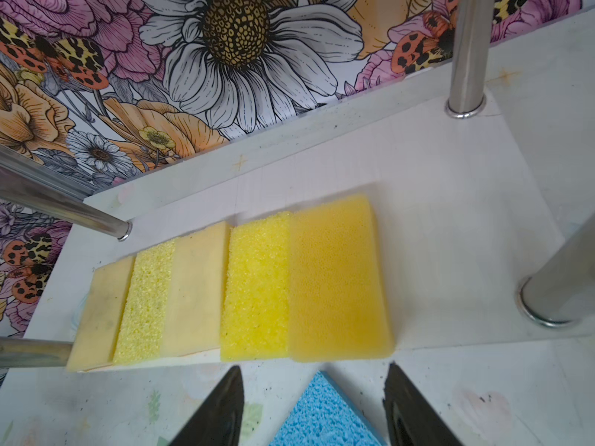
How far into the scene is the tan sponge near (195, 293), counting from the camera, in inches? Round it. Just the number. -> 10
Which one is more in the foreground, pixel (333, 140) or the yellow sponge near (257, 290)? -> yellow sponge near (257, 290)
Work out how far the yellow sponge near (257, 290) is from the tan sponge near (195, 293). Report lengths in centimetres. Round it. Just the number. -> 7
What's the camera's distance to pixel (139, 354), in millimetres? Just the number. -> 259
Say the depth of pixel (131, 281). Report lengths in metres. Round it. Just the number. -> 0.31
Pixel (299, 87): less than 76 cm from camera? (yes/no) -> Yes
